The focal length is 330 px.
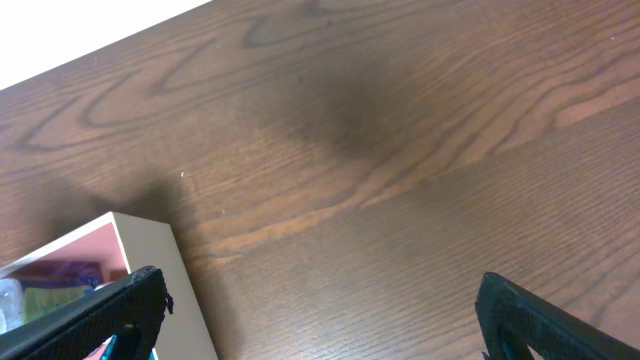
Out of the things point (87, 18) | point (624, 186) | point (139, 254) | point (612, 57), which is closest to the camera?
point (139, 254)

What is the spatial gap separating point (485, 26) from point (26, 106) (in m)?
0.61

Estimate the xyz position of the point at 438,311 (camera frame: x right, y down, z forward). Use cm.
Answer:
(11.8, 12.9, 31.2)

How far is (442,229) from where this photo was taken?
0.33 m

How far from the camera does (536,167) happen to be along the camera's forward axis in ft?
1.10

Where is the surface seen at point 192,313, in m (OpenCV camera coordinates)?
(-0.125, 0.136, 0.325)

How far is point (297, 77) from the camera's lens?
1.320 feet

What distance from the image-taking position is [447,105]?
366 mm

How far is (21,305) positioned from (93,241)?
0.224 ft

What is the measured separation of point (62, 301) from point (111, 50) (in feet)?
1.10

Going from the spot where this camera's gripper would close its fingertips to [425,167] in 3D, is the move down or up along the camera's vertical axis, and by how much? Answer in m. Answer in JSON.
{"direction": "up", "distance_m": 0.047}

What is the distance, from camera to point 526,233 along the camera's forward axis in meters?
0.32

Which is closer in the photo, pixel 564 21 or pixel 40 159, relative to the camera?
pixel 564 21

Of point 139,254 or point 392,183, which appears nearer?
point 139,254

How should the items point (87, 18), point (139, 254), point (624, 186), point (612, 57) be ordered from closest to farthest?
point (139, 254) < point (624, 186) < point (612, 57) < point (87, 18)

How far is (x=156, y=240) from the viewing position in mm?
330

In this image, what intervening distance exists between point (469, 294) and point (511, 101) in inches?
8.43

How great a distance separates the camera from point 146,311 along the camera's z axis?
0.09 meters

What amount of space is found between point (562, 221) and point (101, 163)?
527mm

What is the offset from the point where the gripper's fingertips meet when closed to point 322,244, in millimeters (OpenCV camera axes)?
(6, 35, 249)

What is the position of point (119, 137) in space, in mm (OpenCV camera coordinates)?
(-253, -53, 413)

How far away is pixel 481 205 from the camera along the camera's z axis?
1.092 ft

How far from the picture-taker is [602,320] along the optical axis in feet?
0.96

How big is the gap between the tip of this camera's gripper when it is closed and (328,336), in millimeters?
256

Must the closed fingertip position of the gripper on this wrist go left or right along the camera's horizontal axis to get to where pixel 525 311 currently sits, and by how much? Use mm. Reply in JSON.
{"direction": "right", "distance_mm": 47}

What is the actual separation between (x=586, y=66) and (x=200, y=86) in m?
0.45
